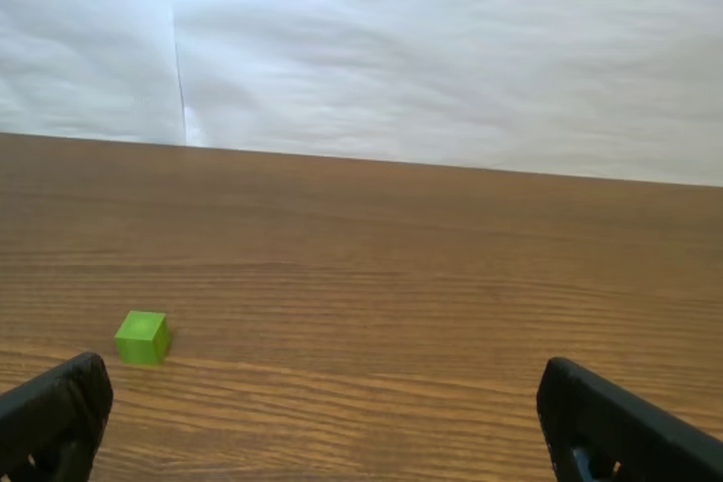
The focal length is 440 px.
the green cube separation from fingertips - 24 centimeters
